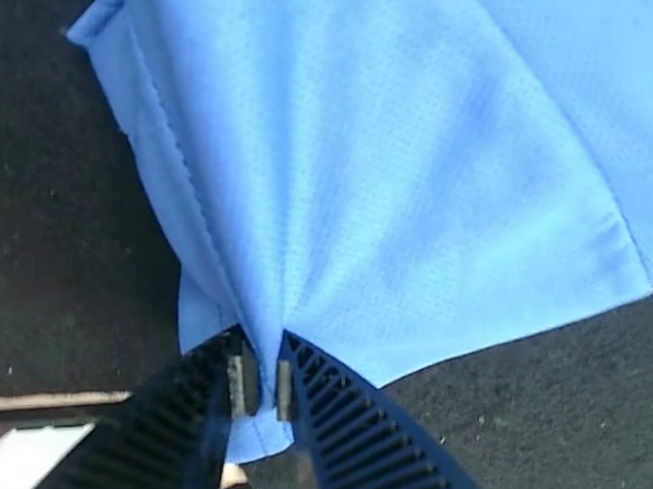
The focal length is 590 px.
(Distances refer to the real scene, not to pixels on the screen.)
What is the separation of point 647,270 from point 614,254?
0.033 ft

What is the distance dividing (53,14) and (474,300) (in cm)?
12.8

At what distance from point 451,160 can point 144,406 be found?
9.1cm

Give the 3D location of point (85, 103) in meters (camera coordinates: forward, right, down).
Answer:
(0.150, -0.063, -0.037)

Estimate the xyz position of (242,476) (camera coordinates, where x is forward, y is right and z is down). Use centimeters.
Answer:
(22.0, -3.2, 8.7)

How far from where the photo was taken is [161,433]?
0.095 m

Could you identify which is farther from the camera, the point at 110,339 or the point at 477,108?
the point at 110,339

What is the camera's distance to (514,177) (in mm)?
149

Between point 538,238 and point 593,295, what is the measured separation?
2.4 cm

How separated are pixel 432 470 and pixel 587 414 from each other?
12.7 centimetres

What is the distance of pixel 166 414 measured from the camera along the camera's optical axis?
100mm

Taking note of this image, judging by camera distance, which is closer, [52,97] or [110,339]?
[52,97]

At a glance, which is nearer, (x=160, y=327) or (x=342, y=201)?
(x=342, y=201)

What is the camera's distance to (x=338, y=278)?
0.149 m

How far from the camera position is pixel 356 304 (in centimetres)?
15.4

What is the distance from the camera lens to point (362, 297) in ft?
0.507

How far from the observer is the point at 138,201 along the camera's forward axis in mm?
166

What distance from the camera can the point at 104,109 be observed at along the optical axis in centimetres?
15.1

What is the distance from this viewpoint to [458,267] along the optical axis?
0.158m

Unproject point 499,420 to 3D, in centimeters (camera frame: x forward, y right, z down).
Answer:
(20.0, 5.7, 5.8)

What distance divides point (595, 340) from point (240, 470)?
130mm
